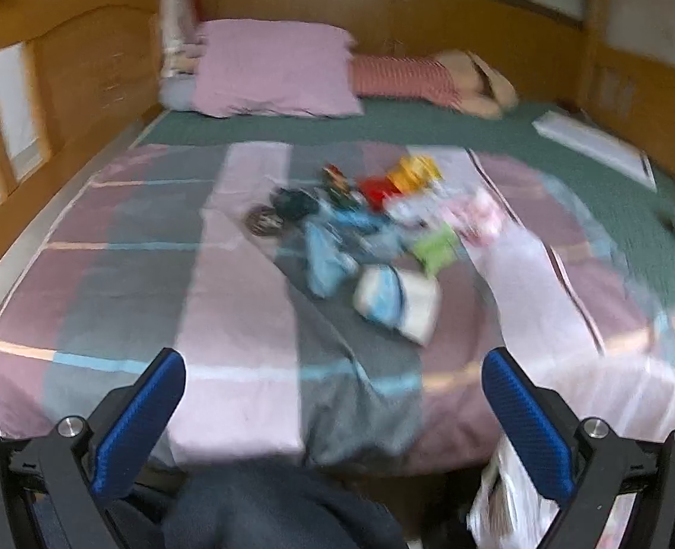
Query: need distance the surface at <349, 463> to the surface at <478, 448>
I need it in centimetres.
Result: About 13cm
Query: Find the distance between the surface at <67, 404> and the camera. I need it in centimetres.
Result: About 27cm
Query: Quick one: the surface at <249, 240> or the surface at <332, 326>, which is farther out from the camera?
Result: The surface at <249, 240>
Query: Could you work out the distance between the surface at <212, 297> and the surface at <332, 326> (centimetres)?
Result: About 14cm
Query: Tell me the distance from the camera to the surface at <349, 463>. I need it in centimetres.
Result: About 29cm
Query: Which sits further from the lens, the surface at <513, 21> or the surface at <478, 448>?
Result: The surface at <513, 21>
